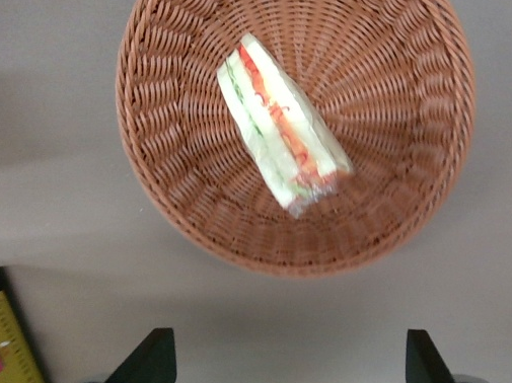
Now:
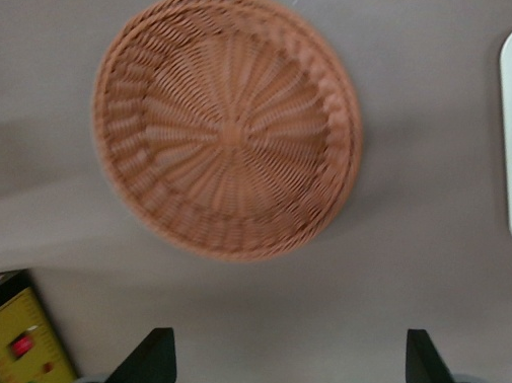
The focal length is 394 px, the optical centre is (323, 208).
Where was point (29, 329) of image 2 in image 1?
[1, 346]
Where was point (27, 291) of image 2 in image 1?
[0, 296]
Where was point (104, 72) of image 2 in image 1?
[143, 11]
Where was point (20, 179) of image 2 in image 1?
[4, 151]
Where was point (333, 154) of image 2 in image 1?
[422, 151]
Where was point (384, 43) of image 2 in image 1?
[502, 15]
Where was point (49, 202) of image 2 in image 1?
[40, 183]
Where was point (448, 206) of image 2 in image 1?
out of view
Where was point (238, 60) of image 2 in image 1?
[316, 18]
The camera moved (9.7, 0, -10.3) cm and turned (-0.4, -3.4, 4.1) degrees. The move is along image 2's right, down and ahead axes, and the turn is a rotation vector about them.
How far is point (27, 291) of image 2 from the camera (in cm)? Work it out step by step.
Match in image 1: (0, 296)
Lens distortion: small
With the camera's turn undone = (0, 296) rotated by (0.4, 3.4, -4.1) degrees = (44, 310)
Disparity in y = 310 − 291 = 19 px
Pixels from centre = 310 − 208 = 102 px
Depth = (focal length × move down − pixels from centre × move ahead) ÷ disparity = (394 × 0 − 102 × (-10.3)) ÷ 19 = (0 − (-1050.6)) ÷ 19 = 1050.6 ÷ 19 = 55.3 cm
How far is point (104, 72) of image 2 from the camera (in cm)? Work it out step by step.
Match in image 1: (143, 11)
Lens distortion: small
With the camera's turn undone = (143, 11) rotated by (0.4, 3.4, -4.1) degrees = (157, 25)
Disparity in x = 157 − 104 = 53 px
Pixels from centre = 157 − 323 = -166 px
Depth = (focal length × move right − pixels from centre × move ahead) ÷ disparity = (394 × 9.7 − (-166) × (-10.3)) ÷ 53 = (3821.8 − 1709.8) ÷ 53 = 2112 ÷ 53 = 39.8 cm
